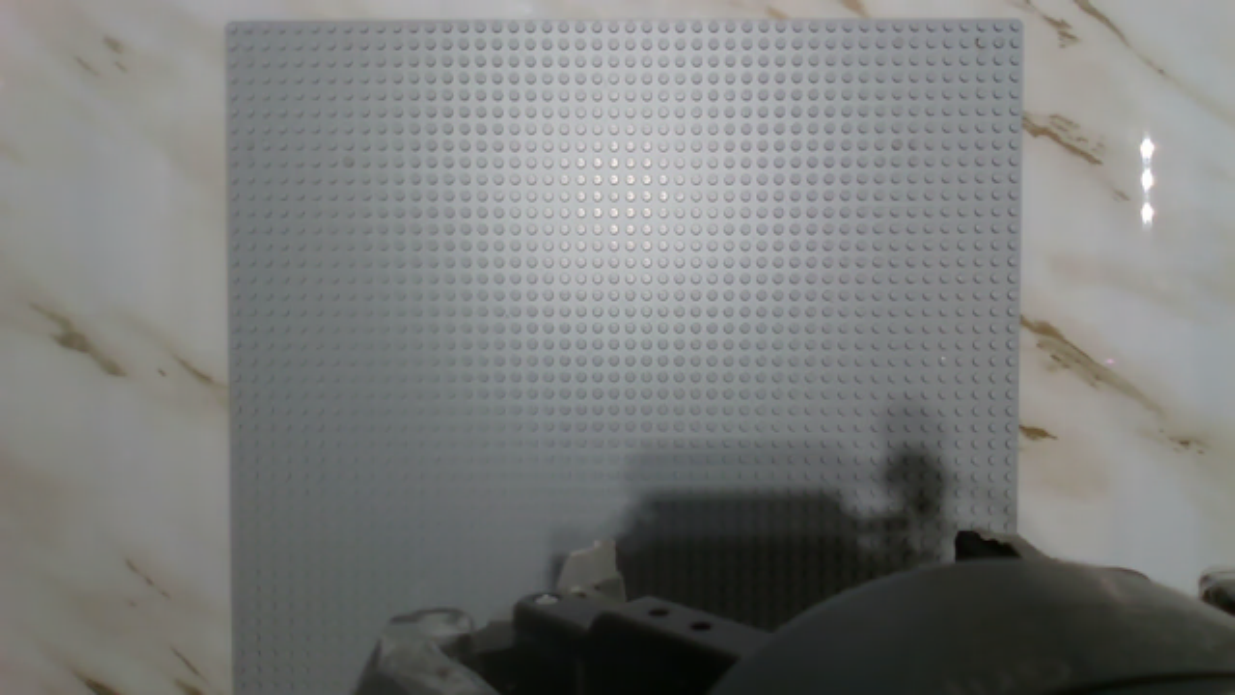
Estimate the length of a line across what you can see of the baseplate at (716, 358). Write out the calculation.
Physical size ≈ 37.9 cm
Endpoints: (230, 358), (1015, 358)
Size in pixels = 1015 − 230 = 785 px
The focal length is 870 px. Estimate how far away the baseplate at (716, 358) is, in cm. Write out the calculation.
Distance from the camera = focal length × physical size ÷ size in pixels = 870 × 37.9 ÷ 785 = 42.0 cm
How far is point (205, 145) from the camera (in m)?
0.422
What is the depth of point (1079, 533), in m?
0.425
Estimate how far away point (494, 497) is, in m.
0.424
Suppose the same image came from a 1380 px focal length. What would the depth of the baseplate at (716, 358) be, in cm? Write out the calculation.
Distance from the camera = focal length × physical size ÷ size in pixels = 1380 × 37.9 ÷ 785 = 66.6 cm
